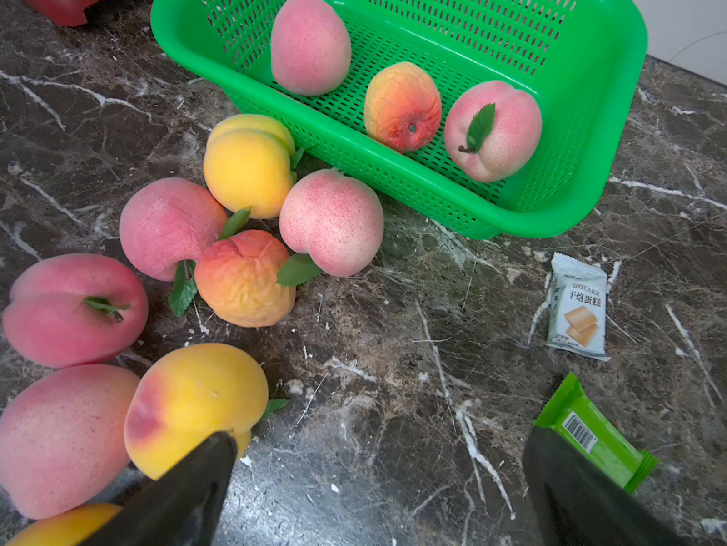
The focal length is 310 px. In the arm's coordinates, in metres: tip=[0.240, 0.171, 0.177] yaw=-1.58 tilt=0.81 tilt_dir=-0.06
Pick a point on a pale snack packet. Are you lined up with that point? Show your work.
Pale snack packet: pixel (577, 307)
Spot straight below the gripper: (372, 410)
Offset right in the image ≈ 0.180 m
Offset up in the image ≈ 0.082 m
Image right, in the arm's axes = (cos(yaw), sin(yaw)) = (cos(-1.58), sin(-1.58)) = (-0.009, -1.000)
Image up, in the arm's axes = (-sin(yaw), cos(yaw)) = (1.000, -0.009)
Move = offset right × image right + offset up × image up = 0.180 × (-0.009, -1.000) + 0.082 × (1.000, -0.009) = (0.080, -0.181) m
Goal = tip + move = (0.240, 0.171) + (0.080, -0.181) = (0.320, -0.010) m
Length of the move = √(0.080² + (-0.181)²) = 0.198 m
Lined up (within 0.02 m)? 0.198 ≥ 0.02, so no
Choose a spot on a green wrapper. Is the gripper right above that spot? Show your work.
Green wrapper: pixel (598, 444)
Spot straight below the gripper: (372, 410)
Offset right in the image ≈ 0.177 m
Offset up in the image ≈ -0.020 m
Image right, in the arm's axes = (cos(yaw), sin(yaw)) = (cos(-1.58), sin(-1.58)) = (-0.009, -1.000)
Image up, in the arm's axes = (-sin(yaw), cos(yaw)) = (1.000, -0.009)
Move = offset right × image right + offset up × image up = 0.177 × (-0.009, -1.000) + (-0.020) × (1.000, -0.009) = (-0.022, -0.177) m
Goal = tip + move = (0.240, 0.171) + (-0.022, -0.177) = (0.218, -0.006) m
Length of the move = √((-0.022)² + (-0.177)²) = 0.178 m
Lined up (within 0.02 m)? 0.178 ≥ 0.02, so no
